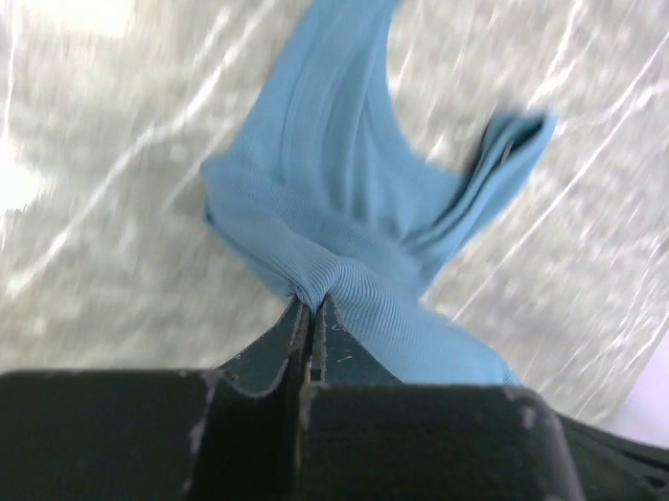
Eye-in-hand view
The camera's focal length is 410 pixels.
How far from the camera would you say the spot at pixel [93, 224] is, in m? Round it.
It's about 0.21 m away.
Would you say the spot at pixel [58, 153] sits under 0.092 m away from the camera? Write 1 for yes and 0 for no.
0
